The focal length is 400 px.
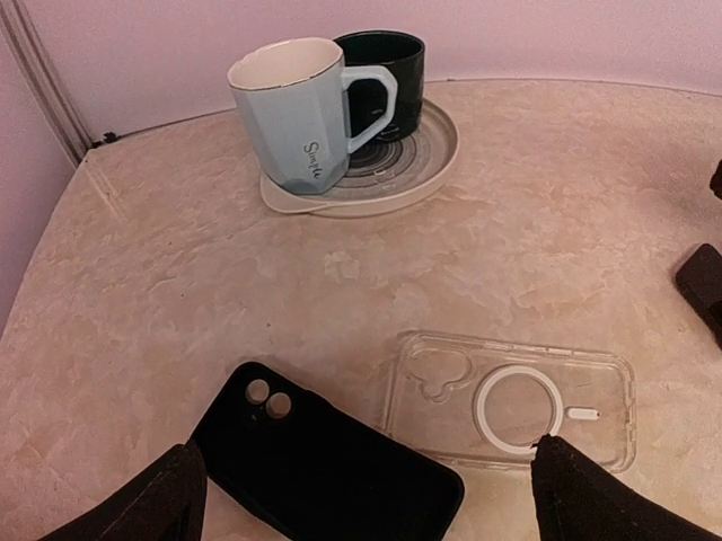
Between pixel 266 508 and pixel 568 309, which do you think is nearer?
pixel 266 508

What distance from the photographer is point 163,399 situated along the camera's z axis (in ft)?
0.78

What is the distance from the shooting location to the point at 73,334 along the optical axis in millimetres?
273

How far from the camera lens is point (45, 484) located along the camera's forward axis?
0.20 metres

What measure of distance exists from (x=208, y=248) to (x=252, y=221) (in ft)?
0.14

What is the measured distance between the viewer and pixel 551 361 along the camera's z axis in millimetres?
232

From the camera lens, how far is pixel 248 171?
37.1 cm

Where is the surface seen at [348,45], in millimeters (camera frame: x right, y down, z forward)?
(-14, -215, 339)

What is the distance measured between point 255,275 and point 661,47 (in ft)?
2.16

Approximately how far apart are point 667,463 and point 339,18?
0.52 meters

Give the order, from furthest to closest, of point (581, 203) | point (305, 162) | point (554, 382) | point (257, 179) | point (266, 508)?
point (257, 179) → point (581, 203) → point (305, 162) → point (554, 382) → point (266, 508)

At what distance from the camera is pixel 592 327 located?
24.2 cm

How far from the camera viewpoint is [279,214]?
13.01 inches

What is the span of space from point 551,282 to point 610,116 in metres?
0.29

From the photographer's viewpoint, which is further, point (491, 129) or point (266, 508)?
point (491, 129)

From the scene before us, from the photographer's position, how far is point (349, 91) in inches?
11.07

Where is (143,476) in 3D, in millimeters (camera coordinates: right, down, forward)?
(-49, 46, 72)

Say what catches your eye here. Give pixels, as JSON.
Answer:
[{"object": "clear case", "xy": [513, 400]}]
